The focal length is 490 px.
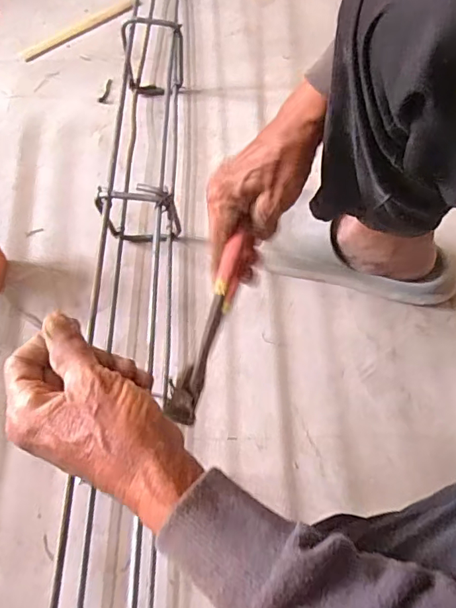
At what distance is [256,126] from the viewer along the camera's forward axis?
72.0cm

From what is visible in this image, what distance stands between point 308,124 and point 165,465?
25.5 centimetres

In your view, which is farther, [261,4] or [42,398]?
[261,4]

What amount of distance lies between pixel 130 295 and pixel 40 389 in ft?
0.985

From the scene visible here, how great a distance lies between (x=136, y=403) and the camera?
0.285 metres

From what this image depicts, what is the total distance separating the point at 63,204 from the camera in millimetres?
645

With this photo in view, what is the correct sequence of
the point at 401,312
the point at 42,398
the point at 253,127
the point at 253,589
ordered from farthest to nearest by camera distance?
the point at 253,127, the point at 401,312, the point at 42,398, the point at 253,589

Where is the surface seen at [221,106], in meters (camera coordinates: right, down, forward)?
(-0.010, -0.309, 0.724)

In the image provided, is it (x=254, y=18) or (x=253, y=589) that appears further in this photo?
(x=254, y=18)

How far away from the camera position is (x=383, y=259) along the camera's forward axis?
53.9cm

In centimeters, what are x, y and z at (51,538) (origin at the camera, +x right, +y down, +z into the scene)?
(-17.0, 21.9, 49.4)

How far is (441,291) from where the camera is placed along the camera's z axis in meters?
0.588

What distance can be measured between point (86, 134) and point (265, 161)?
16.93 inches

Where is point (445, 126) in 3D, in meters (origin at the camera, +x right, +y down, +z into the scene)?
(0.099, -0.082, 0.219)

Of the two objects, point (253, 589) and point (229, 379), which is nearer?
point (253, 589)

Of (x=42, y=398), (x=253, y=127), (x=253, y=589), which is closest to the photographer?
(x=253, y=589)

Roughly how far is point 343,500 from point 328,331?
17.2 centimetres

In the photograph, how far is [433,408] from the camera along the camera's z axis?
21.72 inches

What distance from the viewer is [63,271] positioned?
61.2 centimetres

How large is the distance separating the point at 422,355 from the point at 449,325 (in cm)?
5.4

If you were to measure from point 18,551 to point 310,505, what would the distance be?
282 mm

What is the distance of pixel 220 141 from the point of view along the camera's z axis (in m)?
0.700

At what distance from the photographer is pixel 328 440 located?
1.763 ft
